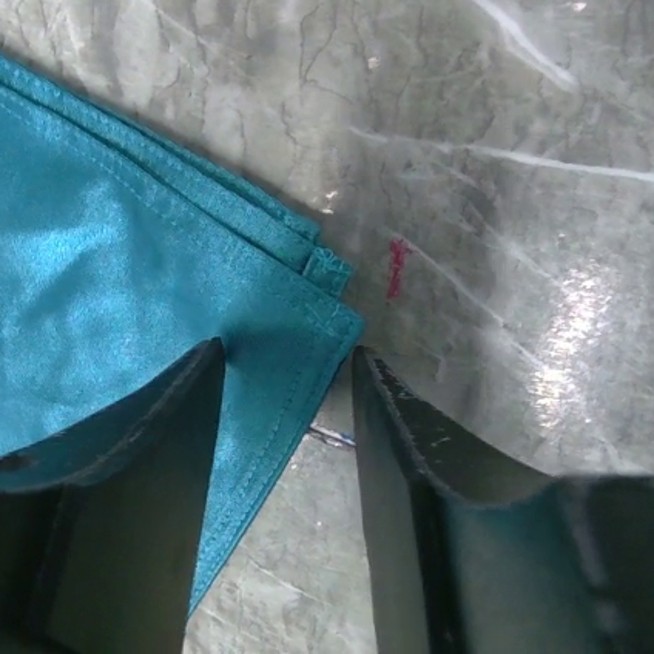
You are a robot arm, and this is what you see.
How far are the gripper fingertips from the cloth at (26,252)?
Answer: approx. 8.0 centimeters
